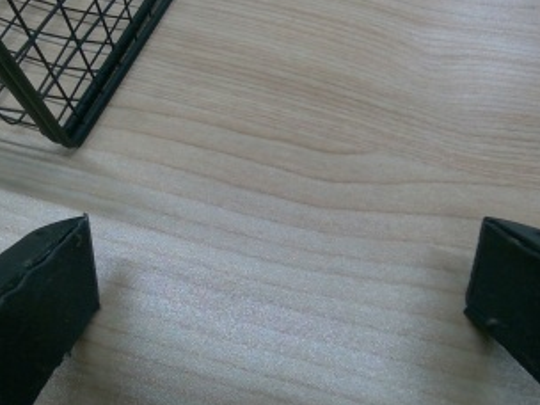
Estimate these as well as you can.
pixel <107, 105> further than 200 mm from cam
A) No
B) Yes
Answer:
A
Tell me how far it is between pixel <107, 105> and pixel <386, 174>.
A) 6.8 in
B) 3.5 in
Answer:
B
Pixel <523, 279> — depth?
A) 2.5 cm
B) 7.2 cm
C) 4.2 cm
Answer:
B
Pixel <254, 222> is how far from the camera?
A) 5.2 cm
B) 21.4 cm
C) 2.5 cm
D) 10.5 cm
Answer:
D
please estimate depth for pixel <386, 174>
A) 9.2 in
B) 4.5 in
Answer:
B
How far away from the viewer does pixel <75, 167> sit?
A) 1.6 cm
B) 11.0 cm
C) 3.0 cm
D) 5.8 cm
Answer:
B
